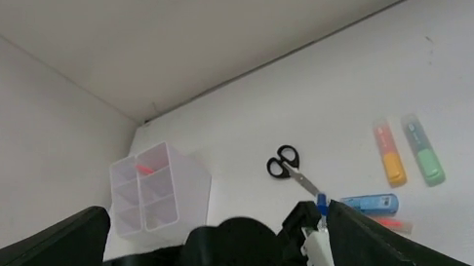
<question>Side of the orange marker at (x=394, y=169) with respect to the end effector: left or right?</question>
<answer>The orange marker at (x=394, y=169)? right.</answer>
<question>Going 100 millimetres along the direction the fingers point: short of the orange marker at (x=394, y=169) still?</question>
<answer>Yes.</answer>
